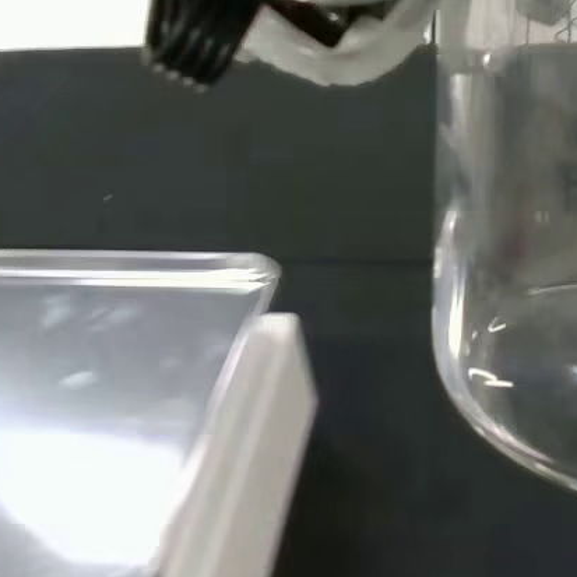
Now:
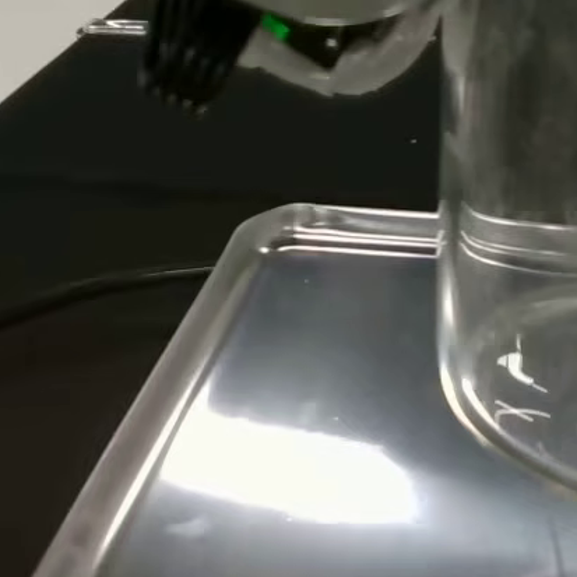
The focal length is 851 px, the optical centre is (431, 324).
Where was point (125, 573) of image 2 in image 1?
out of view
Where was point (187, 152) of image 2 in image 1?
out of view
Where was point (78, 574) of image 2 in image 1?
out of view
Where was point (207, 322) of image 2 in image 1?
out of view
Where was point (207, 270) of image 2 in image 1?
out of view
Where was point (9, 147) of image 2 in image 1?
out of view
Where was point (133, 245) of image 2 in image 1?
out of view
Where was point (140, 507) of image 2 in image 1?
out of view
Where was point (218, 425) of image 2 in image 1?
out of view
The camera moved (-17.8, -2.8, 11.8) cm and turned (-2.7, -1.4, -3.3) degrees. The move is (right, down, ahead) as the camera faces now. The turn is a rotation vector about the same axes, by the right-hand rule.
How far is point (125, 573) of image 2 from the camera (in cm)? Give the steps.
Match in image 1: out of view, so can't triangulate
Depth by eye ≈ 22.9 cm
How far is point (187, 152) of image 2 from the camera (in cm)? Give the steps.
Match in image 1: out of view, so can't triangulate
Depth by eye ≈ 39.9 cm
